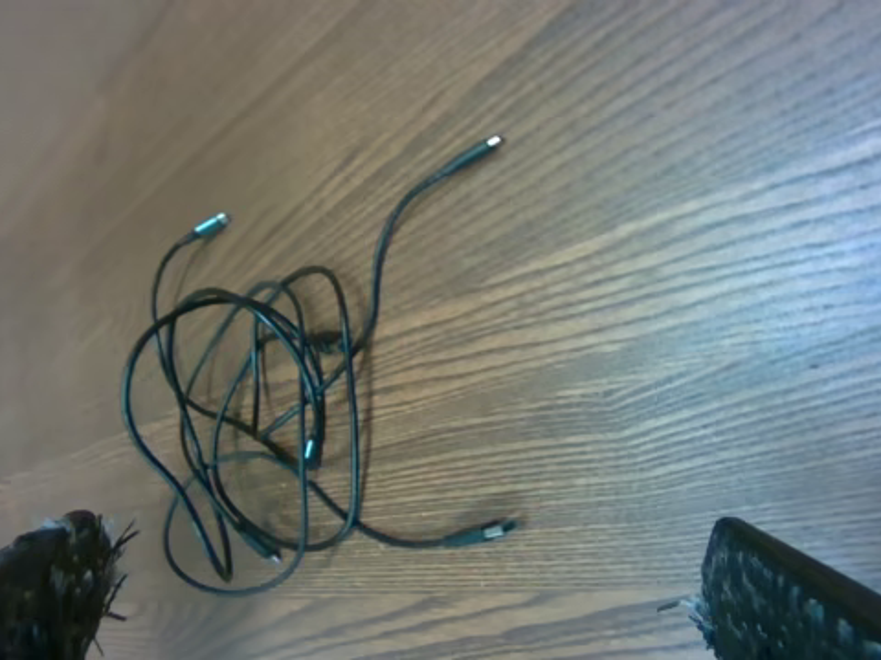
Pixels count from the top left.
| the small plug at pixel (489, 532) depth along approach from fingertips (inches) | 7 |
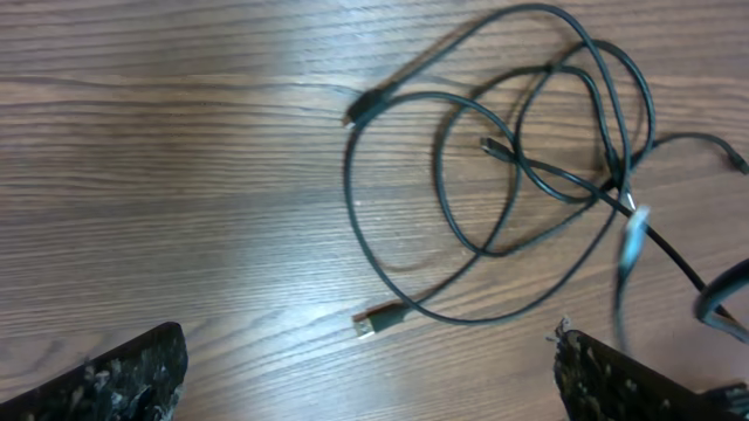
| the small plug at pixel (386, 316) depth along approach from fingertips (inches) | 6 |
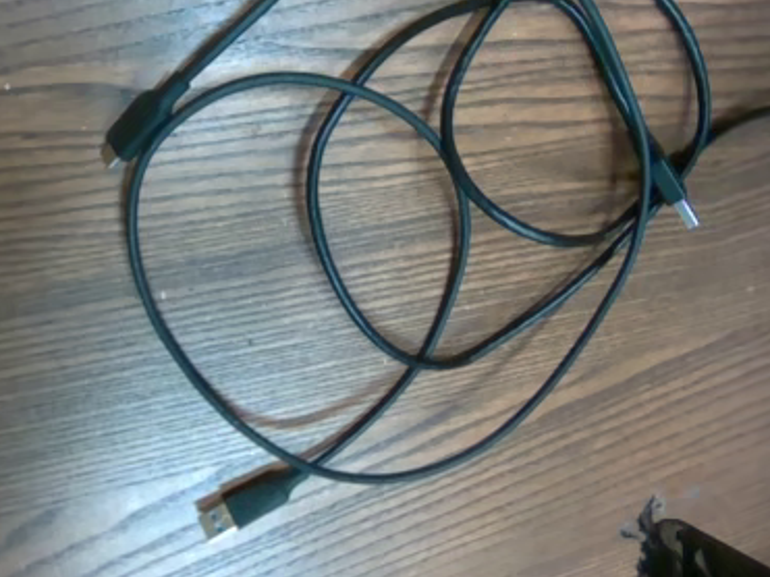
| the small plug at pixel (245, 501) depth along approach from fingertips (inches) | 6 |
